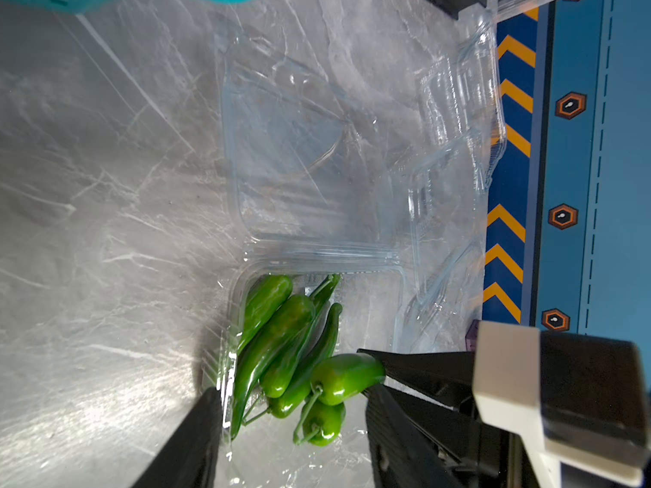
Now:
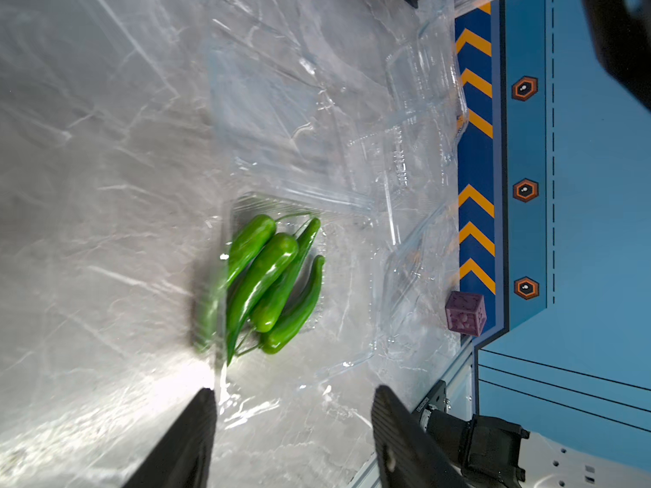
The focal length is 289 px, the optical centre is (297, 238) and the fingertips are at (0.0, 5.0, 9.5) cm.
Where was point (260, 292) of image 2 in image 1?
[271, 355]
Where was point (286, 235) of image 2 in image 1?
[302, 297]
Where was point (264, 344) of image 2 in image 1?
[273, 409]
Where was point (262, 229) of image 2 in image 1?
[276, 291]
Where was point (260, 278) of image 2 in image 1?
[272, 342]
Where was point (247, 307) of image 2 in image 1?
[257, 371]
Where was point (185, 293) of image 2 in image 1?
[193, 360]
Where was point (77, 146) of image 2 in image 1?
[81, 219]
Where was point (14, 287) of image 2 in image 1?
[11, 377]
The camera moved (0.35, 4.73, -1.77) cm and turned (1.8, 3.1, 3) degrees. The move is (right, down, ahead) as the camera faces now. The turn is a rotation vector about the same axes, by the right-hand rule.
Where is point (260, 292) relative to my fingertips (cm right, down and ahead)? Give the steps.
Same point in image 1: (271, 355)
Lens distortion: small
Corrected for the turn = (271, 355) rotated by (-1.8, -3.1, -3) degrees = (261, 368)
Shift in y = 368 - 292 = 76 px
Pixels from centre = 368 - 238 = 130 px
Depth = (focal length × move down - pixels from centre × move ahead) / shift = (289 × 4.73 - 130 × (-1.77)) / 76 = (1366.97 - (-230.1)) / 76 = 1597.07 / 76 = 21.0 cm
Right of the camera ≈ -2.7 cm
Down from the camera ≈ 3.7 cm
Offset = (right, down, depth) - fingertips = (-2.7, 3.7, 21.0) - (0.0, 5.0, 9.5) = (-2.7, -1.3, 11.5) cm
Between the fingers? no
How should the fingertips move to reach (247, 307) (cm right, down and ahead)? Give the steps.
Same point in image 1: (257, 371)
Lens distortion: small
Corrected for the turn = (257, 371) rotated by (-1.8, -3.1, -3) degrees = (248, 386)
Shift in y = 386 - 307 = 79 px
Pixels from centre = 386 - 238 = 148 px
Depth = (focal length × move down - pixels from centre × move ahead) / shift = (289 × 4.73 - 148 × (-1.77)) / 79 = (1366.97 - (-261.96)) / 79 = 1628.93 / 79 = 20.6 cm
Right of the camera ≈ -3.6 cm
Down from the camera ≈ 4.6 cm
Offset = (right, down, depth) - fingertips = (-3.6, 4.6, 20.6) - (0.0, 5.0, 9.5) = (-3.6, -0.4, 11.1) cm
Between the fingers? no
